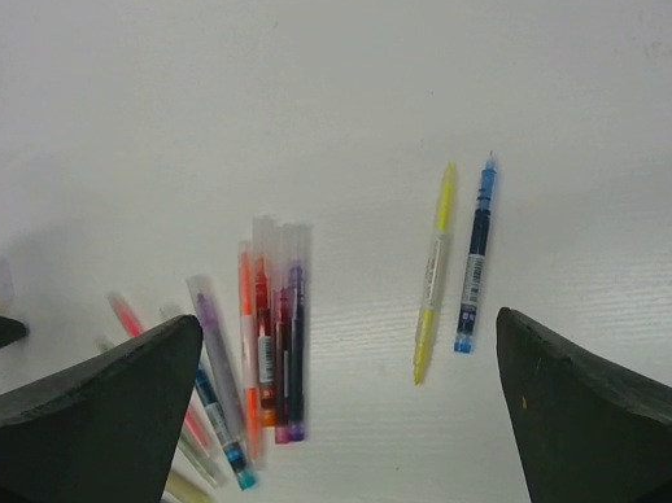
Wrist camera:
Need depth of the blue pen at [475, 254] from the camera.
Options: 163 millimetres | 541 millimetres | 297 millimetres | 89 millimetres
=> 297 millimetres
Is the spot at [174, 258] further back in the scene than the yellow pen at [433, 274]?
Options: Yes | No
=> Yes
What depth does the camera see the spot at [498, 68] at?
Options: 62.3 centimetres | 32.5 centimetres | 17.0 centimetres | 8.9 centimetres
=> 32.5 centimetres
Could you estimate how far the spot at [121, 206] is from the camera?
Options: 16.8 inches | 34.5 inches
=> 16.8 inches
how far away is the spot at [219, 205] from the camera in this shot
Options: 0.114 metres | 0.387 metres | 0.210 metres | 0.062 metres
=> 0.387 metres
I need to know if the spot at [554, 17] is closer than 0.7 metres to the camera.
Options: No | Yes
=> Yes
